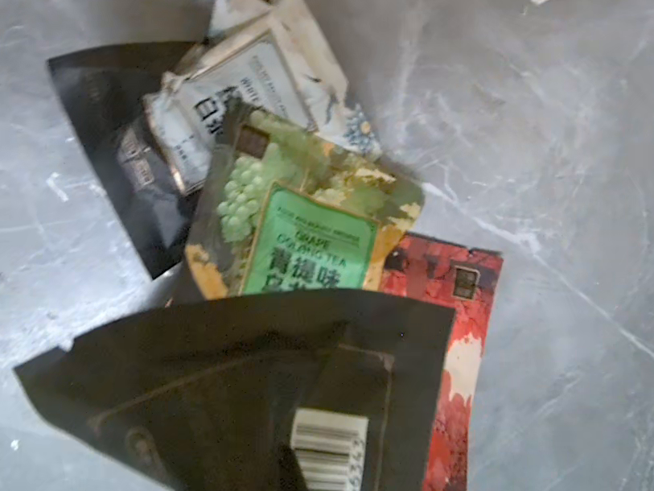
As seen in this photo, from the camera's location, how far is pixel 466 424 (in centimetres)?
21.0

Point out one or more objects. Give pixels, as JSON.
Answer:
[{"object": "black tea bag", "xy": [195, 372]}]

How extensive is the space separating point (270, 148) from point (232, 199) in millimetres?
18

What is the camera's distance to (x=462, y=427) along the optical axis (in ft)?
0.687

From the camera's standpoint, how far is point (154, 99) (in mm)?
152

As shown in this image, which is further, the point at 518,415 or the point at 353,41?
the point at 518,415

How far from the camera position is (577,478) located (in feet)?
0.806

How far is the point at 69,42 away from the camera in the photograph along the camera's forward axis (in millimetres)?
155

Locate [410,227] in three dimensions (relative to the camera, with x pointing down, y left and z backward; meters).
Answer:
(-0.007, -0.027, -0.196)

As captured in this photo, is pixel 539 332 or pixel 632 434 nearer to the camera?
pixel 539 332

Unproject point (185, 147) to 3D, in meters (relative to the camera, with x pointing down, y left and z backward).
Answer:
(-0.028, 0.044, -0.162)

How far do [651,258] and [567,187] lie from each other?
41 millimetres

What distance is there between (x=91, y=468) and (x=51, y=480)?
17mm

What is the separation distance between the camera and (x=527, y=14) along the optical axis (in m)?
0.176

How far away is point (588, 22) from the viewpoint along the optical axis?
18.0cm

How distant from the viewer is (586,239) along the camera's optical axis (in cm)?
20.8

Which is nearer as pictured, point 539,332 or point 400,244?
point 400,244

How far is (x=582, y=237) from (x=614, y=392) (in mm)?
61
